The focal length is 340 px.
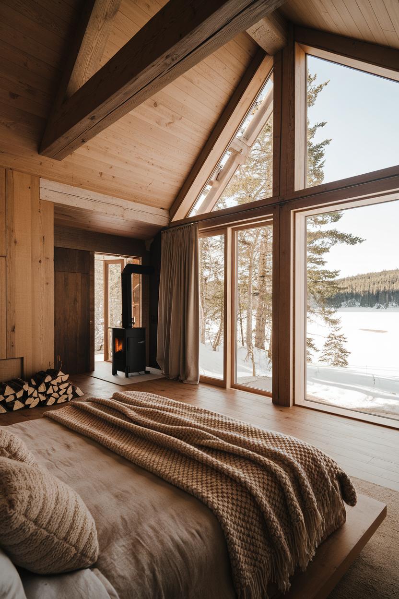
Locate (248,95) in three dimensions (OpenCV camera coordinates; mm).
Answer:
(668, -2800, 4621)

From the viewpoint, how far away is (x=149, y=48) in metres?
2.29

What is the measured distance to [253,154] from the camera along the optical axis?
15.3 feet

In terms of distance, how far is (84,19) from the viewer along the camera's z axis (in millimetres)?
3137

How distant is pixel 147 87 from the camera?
260 centimetres

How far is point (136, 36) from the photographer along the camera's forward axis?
2414 mm

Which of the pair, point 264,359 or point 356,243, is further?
point 264,359

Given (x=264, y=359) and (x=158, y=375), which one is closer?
(x=264, y=359)

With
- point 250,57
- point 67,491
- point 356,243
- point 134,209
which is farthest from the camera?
point 134,209

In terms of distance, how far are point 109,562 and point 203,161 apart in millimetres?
4977

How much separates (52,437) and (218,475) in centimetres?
91

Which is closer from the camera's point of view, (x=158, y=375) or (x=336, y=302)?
(x=336, y=302)

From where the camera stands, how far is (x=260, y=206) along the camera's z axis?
427 cm

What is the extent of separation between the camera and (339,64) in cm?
374

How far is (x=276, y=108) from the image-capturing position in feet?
13.6

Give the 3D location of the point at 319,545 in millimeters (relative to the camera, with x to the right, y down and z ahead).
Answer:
(522, 1070, 1464)

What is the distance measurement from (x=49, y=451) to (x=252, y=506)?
3.07ft

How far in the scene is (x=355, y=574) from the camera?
60.5 inches

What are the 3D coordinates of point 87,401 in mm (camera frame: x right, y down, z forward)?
(-738, 671, 2219)

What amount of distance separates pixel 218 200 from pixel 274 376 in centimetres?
270

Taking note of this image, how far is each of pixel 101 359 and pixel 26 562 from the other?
741 centimetres

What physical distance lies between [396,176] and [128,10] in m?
3.11

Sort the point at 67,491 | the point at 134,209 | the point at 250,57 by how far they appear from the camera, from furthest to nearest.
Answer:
the point at 134,209
the point at 250,57
the point at 67,491
